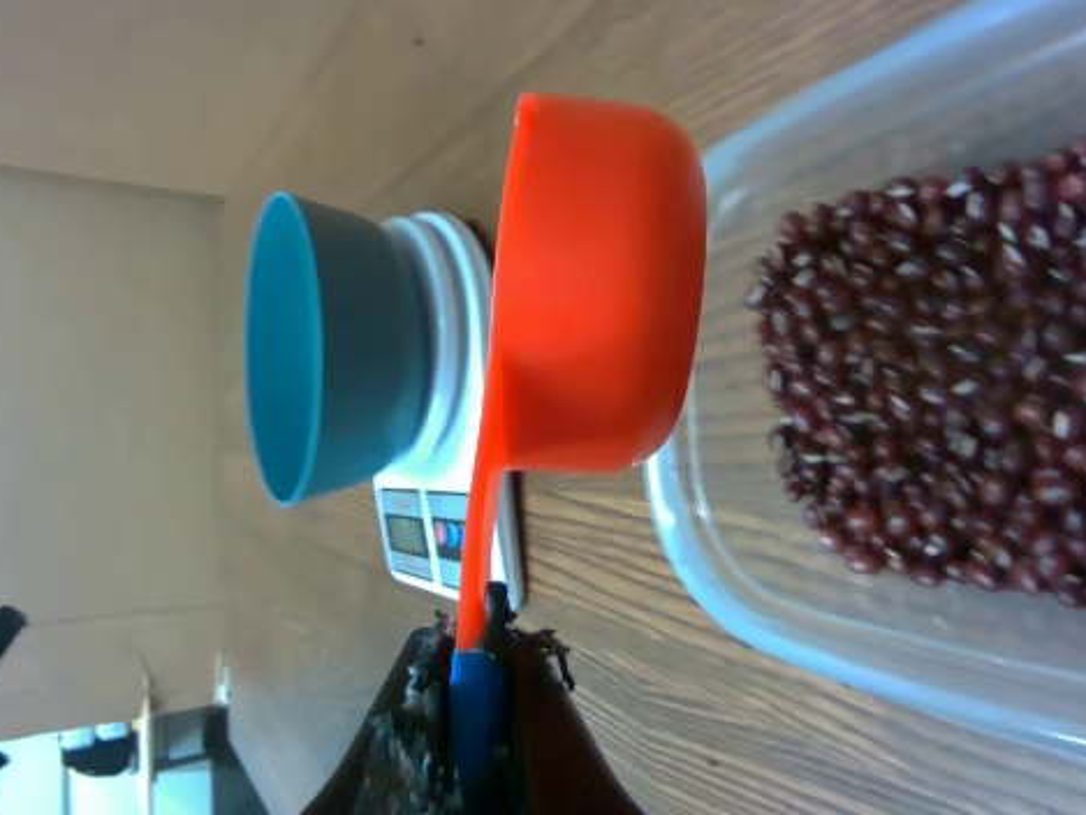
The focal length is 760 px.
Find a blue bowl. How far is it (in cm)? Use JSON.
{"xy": [334, 302], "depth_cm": 33.6}
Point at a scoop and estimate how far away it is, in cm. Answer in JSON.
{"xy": [603, 223], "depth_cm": 10.5}
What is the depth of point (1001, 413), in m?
0.162
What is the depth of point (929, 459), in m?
0.172
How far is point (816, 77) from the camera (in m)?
0.231
